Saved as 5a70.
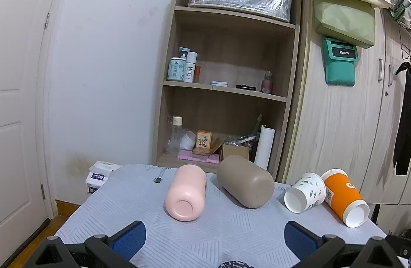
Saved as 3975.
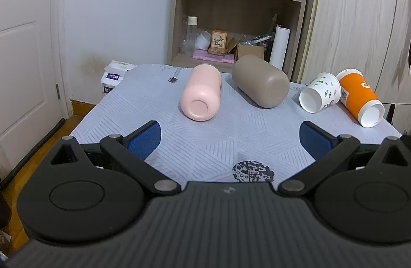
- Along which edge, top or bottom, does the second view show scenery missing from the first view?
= bottom
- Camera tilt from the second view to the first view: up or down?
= up
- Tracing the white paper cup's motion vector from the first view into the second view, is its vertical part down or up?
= up
